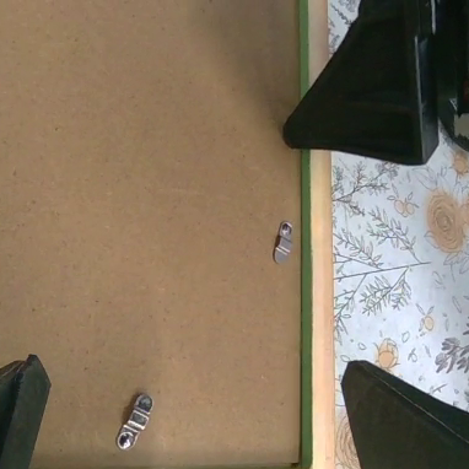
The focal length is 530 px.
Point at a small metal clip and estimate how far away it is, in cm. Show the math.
Pixel: (138, 420)
Opposite edges: (123, 448), (148, 395)
Apparent size = √((148 − 123)² + (448 − 395)²) = 59 px
Physical size ≈ 2.3 cm
Distance from the camera = focal length × physical size / apparent size = 530 × 2.3 / 59 = 20.7 cm
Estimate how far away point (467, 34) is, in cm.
20.1
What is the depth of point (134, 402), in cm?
21.4
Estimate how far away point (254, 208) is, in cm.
26.2
